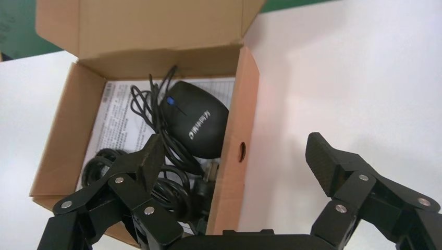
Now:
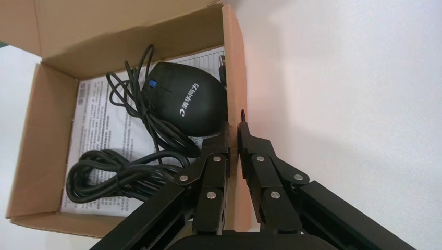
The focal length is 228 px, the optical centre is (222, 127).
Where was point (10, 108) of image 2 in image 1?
[35, 117]
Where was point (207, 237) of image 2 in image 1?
on the gripper
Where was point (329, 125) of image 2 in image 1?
hidden
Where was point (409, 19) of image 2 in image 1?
[420, 67]
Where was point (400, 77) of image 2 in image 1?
[411, 120]
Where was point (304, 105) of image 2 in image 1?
hidden
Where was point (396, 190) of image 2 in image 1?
hidden
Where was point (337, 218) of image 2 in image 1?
on the gripper
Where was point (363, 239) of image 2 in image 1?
on the gripper
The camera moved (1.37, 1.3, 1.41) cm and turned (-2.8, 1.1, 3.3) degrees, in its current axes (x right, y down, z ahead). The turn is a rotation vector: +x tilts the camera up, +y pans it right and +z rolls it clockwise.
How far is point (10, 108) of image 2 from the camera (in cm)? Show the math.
Same point in image 1: (35, 117)
Lens distortion: small
Without the rotation = (35, 117) rotated by (2.8, -1.1, -3.3) degrees = (27, 117)
Shift in x = 27 - 10 = 17 px
Pixels from centre = 27 - 222 = -195 px
Depth = (focal length * move right - pixels from centre * move ahead) / shift = (228 * 1.37 - (-195) * 1.41) / 17 = (312.36 - (-274.95)) / 17 = 587.31 / 17 = 34.5 cm
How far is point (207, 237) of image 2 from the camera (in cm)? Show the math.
Same point in image 1: it moves with the camera, so can't triangulate
Depth by eye ≈ 6.6 cm
